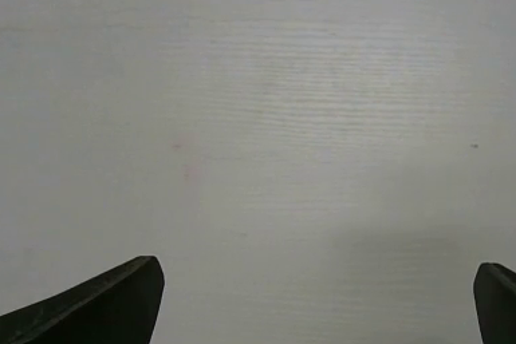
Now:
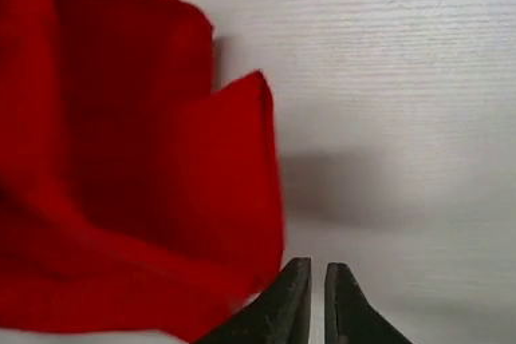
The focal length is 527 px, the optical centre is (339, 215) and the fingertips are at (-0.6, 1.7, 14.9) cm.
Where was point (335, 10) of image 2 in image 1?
[268, 33]
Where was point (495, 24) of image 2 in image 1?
[425, 59]
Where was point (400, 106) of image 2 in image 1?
[331, 133]
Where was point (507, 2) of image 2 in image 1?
[436, 38]
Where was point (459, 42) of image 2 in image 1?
[390, 73]
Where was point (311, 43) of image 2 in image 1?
[242, 65]
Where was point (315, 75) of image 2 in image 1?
[245, 97]
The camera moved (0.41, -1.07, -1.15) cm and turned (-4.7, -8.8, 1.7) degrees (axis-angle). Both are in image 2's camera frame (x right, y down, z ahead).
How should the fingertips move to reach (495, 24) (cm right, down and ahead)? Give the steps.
In image 1: (425, 59)
Lens distortion: small
Corrected for the turn = (425, 59) rotated by (4.7, 8.8, -1.7) degrees = (509, 0)
Shift in y = 0 - 24 = -24 px
Pixels from centre = 0 - 215 = -215 px
Depth = (focal length * move down - pixels from centre * move ahead) / shift = (527 * (-1.07) - (-215) * (-1.15)) / (-24) = (-563.89 - 247.25) / (-24) = -811.14 / (-24) = 33.8 cm
Right of the camera ~ 10.1 cm
Down from the camera ~ -12.4 cm
From the fingertips = (right, down, depth) - fingertips = (10.1, -12.4, 33.8) - (-0.6, 1.7, 14.9) = (10.7, -14.1, 18.9) cm
Between the fingers? no
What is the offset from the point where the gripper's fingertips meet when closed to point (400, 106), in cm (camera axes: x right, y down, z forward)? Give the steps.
In image 1: (331, 133)
Lens distortion: small
Corrected for the turn = (331, 133) rotated by (4.7, 8.8, -1.7) degrees = (410, 86)
Shift in y = 86 - 106 = -20 px
Pixels from centre = 86 - 215 = -129 px
Depth = (focal length * move down - pixels from centre * move ahead) / shift = (527 * (-1.07) - (-129) * (-1.15)) / (-20) = (-563.89 - 148.35) / (-20) = -712.24 / (-20) = 35.6 cm
Right of the camera = (x - centre x) * depth / focal length = (400 - 339) * 35.6 / 527 = 4.1 cm
Down from the camera = (y - centre y) * depth / focal length = (106 - 215) * 35.6 / 527 = -7.4 cm
From the fingertips = (right, down, depth) - fingertips = (4.1, -7.4, 35.6) - (-0.6, 1.7, 14.9) = (4.7, -9.1, 20.7) cm
Between the fingers? no
